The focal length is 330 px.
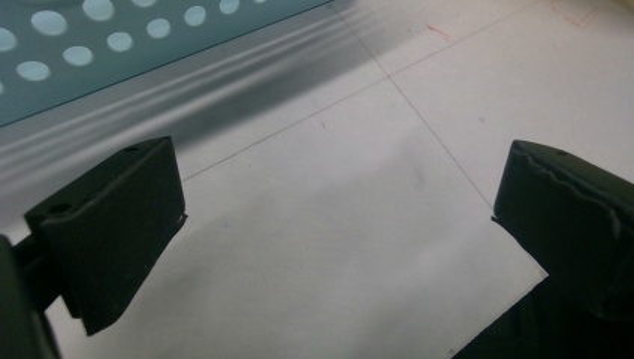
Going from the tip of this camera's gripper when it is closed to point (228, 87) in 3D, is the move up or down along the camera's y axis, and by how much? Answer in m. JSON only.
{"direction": "up", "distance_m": 0.037}

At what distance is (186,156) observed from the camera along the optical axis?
0.435 ft

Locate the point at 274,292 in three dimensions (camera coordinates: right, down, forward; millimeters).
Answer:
(-16, 41, 118)

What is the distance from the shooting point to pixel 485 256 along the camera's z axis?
130 millimetres

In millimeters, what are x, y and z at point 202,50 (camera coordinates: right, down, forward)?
(-53, -60, 149)

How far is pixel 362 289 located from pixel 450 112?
91 millimetres

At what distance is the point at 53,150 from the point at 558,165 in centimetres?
16.7

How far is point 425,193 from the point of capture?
0.137m

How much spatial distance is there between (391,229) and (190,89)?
0.346ft

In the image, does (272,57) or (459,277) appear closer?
(459,277)

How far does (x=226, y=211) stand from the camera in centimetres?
12.6

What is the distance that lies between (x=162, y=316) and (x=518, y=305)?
132 millimetres

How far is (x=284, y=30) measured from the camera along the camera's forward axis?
15.9 centimetres

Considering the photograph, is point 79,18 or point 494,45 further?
point 494,45

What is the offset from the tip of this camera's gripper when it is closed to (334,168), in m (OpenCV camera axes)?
(0.003, 0.000, 0.030)

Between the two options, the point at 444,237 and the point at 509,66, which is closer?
the point at 444,237

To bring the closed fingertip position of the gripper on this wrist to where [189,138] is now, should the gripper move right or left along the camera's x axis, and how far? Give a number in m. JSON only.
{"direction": "left", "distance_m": 0.058}

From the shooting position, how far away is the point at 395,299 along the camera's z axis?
0.398 ft

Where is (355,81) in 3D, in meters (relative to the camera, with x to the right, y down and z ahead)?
(0.018, -0.046, 0.153)

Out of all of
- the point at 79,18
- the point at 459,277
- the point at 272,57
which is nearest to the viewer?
the point at 79,18

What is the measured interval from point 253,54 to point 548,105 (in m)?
0.147

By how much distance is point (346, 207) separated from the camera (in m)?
0.132

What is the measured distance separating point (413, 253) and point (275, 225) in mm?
55

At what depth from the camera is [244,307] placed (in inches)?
4.54

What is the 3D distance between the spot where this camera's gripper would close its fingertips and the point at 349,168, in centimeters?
3.1

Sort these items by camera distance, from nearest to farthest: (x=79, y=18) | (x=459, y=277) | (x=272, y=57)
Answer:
(x=79, y=18), (x=459, y=277), (x=272, y=57)

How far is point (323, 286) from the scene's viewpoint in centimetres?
12.0
